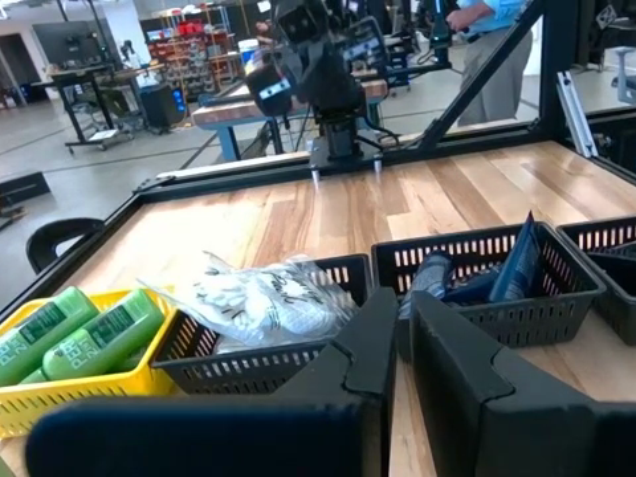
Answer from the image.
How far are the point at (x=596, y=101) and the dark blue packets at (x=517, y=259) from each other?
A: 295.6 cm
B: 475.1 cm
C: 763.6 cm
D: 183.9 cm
A
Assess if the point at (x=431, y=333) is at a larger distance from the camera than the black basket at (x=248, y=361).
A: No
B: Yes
A
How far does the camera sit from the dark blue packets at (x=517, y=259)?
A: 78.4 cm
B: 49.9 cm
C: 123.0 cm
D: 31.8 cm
D
